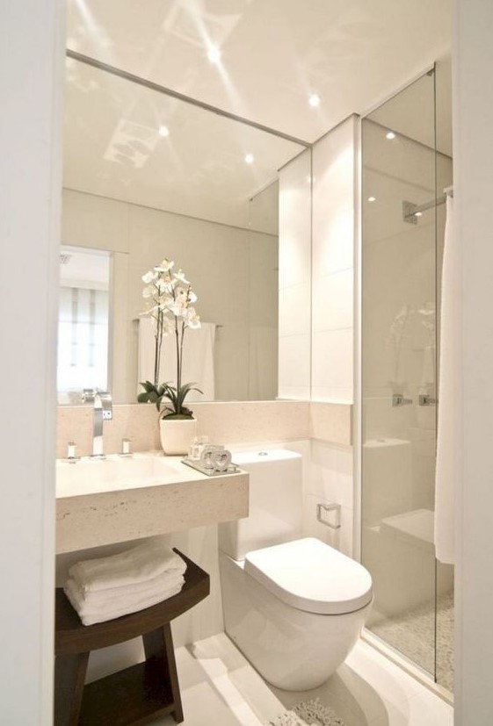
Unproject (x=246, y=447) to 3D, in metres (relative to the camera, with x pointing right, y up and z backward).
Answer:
(0.00, -0.42, -1.95)

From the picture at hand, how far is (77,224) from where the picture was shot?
1650 millimetres

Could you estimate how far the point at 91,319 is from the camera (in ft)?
5.38

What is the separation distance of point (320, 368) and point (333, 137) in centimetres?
120

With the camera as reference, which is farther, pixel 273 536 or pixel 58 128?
pixel 273 536

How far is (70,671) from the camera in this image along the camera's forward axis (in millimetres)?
1338

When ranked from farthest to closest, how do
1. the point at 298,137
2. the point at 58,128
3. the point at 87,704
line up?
the point at 298,137 > the point at 87,704 > the point at 58,128

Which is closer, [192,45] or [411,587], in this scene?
[192,45]

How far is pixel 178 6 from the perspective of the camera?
4.45ft

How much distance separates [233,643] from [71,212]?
2.01 meters

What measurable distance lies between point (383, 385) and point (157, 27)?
172cm

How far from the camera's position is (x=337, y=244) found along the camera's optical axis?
2047 millimetres

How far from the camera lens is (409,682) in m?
1.60

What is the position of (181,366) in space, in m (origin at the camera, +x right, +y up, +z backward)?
(-0.31, -0.02, -1.87)

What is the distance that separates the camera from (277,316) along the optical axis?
2.24 meters

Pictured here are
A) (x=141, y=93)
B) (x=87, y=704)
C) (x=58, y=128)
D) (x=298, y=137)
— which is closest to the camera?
(x=58, y=128)

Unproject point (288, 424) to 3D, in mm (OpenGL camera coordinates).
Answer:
(222, -323, -2084)

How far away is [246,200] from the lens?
6.98ft

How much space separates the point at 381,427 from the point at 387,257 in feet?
2.73

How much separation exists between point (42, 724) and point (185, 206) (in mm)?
1863

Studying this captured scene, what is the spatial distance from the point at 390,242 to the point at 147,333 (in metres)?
1.24

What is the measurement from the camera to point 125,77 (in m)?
1.64
